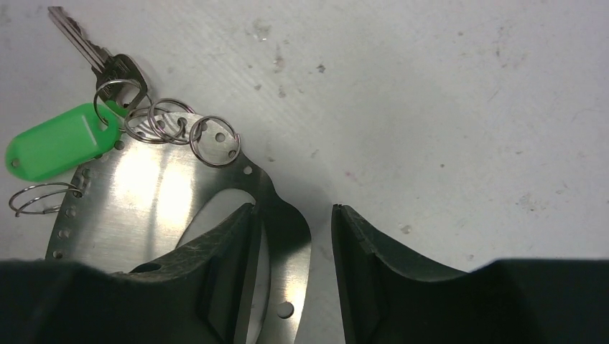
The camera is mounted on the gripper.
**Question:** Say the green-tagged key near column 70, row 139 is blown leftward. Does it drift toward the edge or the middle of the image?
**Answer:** the edge

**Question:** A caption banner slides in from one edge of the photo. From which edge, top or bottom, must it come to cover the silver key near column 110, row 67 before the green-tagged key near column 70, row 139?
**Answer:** top

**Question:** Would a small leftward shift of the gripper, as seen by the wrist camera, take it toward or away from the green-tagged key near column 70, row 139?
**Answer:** toward

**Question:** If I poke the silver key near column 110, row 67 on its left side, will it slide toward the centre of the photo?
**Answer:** yes

